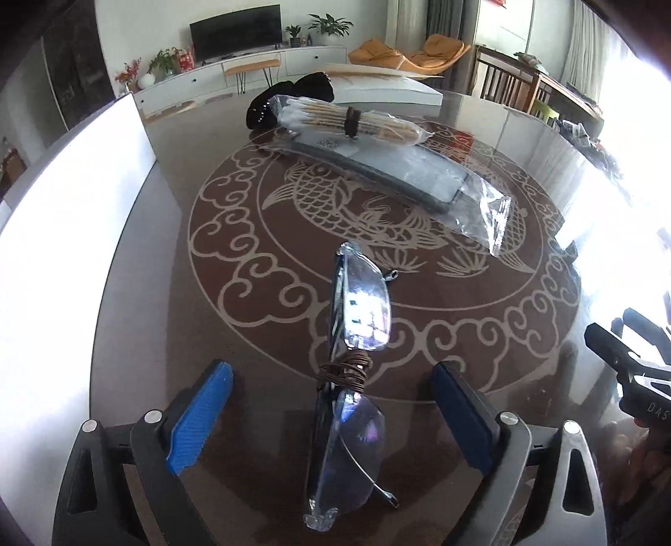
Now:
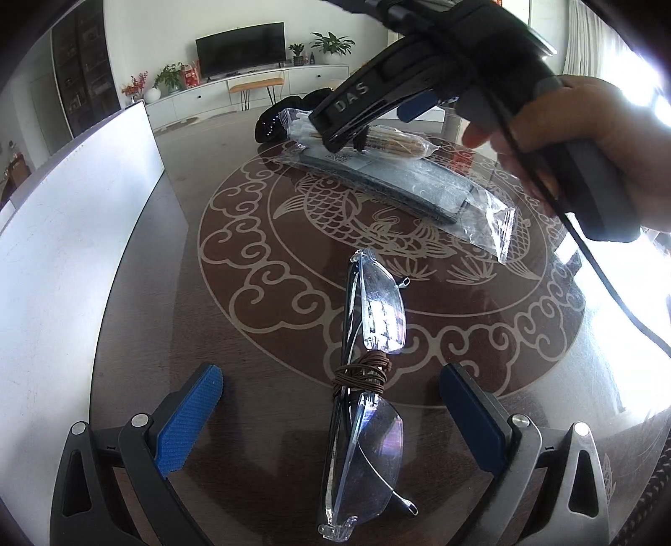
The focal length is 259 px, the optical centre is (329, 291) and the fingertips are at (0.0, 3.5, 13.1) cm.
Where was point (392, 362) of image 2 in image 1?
[373, 360]
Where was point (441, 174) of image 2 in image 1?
[435, 162]
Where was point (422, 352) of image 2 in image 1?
[408, 346]
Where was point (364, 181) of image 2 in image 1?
[355, 168]
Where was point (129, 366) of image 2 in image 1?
[126, 361]
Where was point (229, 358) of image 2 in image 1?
[217, 351]
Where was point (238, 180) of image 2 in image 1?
[229, 169]
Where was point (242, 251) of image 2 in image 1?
[231, 243]
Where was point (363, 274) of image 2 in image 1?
[347, 268]
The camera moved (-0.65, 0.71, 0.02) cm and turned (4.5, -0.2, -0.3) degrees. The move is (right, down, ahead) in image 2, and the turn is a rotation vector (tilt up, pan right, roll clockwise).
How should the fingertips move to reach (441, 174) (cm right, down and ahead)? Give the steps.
Match in image 1: (435, 162)
Lens distortion: too large to triangulate
Depth by eye ≈ 19.9 cm
Right of the camera ≈ 10.1 cm
Down from the camera ≈ -10.4 cm
Offset = (right, down, depth) − fingertips = (10.1, -10.4, 19.9) − (0.0, 3.5, 13.1) = (10.1, -13.9, 6.8) cm
Between the fingers? no
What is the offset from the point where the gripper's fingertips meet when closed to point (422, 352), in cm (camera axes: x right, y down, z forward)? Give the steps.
Match in image 1: (408, 346)
Lens distortion: small
With the camera's turn undone = (408, 346) rotated by (-4.5, 0.2, 0.3) degrees = (410, 368)
Parallax in y = 368 − 352 = 16 px
Pixels from centre = 368 − 291 = 77 px
Depth = (focal length × move down − pixels from centre × move ahead) / parallax = (259 × 0.71 − 77 × 0.02) / 16 = (183.89 − 1.54) / 16 = 182.35 / 16 = 11.4 cm
Right of the camera ≈ 4.4 cm
Down from the camera ≈ 2.8 cm
Offset = (right, down, depth) − fingertips = (4.4, 2.8, 11.4) − (0.0, 3.5, 13.1) = (4.4, -0.7, -1.7) cm
Between the fingers? maybe
